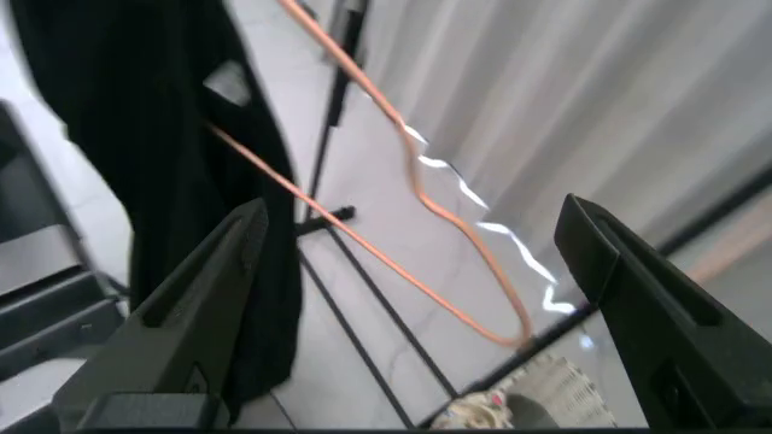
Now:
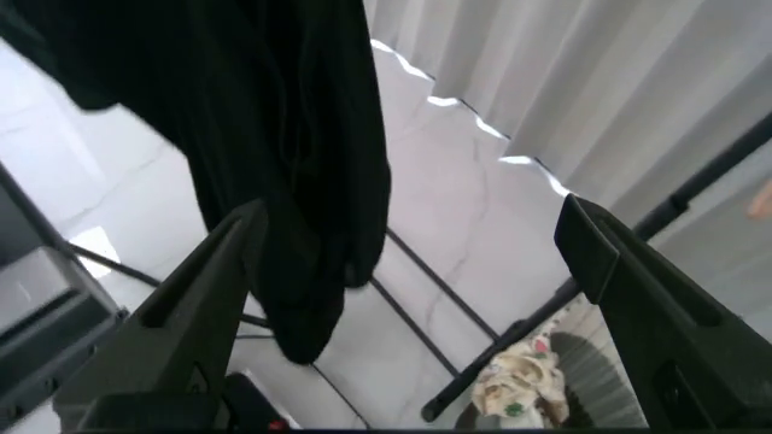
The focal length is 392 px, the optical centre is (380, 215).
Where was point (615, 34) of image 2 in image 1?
[592, 127]
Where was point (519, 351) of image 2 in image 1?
[476, 400]
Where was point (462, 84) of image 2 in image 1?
[453, 150]
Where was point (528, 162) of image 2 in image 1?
[503, 230]
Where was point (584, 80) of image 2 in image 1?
[562, 162]
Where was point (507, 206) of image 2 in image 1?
[479, 268]
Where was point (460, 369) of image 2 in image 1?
[414, 422]
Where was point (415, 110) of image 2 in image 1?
[405, 166]
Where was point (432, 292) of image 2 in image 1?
[397, 340]
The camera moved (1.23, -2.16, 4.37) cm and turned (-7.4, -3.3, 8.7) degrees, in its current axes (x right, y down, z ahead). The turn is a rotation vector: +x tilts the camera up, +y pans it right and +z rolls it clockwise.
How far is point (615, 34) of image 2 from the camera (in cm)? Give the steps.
Same point in image 1: (592, 127)
Lens distortion: small
With the camera's turn undone = (592, 127) rotated by (7.4, 3.3, -8.7) degrees = (611, 32)
Shift in x = 611 - 615 = -4 px, too small to triangulate
Depth ≈ 109.1 cm
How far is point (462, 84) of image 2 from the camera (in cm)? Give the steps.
Same point in image 1: (453, 150)
Lens distortion: small
With the camera's turn undone = (453, 150) rotated by (7.4, 3.3, -8.7) degrees = (464, 83)
Shift in x = 464 - 462 = 2 px, too small to triangulate
Depth ≈ 163.5 cm
